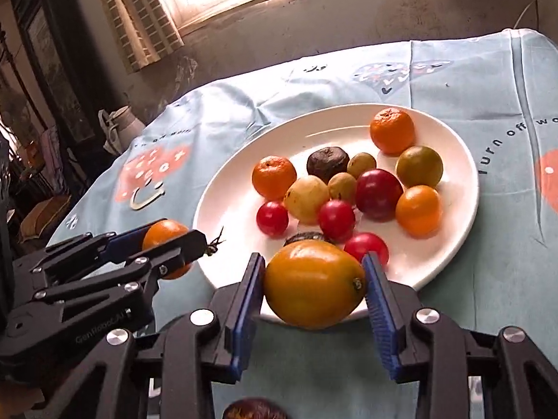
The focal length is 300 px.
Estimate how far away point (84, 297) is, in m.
0.09
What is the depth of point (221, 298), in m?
0.09
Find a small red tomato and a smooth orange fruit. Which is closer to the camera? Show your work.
Small red tomato: at (272, 215), depth ≈ 24.8 cm
Smooth orange fruit: at (391, 130), depth ≈ 27.5 cm
Compare the depths: 24.8 < 27.5
Answer: small red tomato
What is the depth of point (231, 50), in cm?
108.7
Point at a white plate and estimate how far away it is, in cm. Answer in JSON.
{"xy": [230, 202], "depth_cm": 29.9}
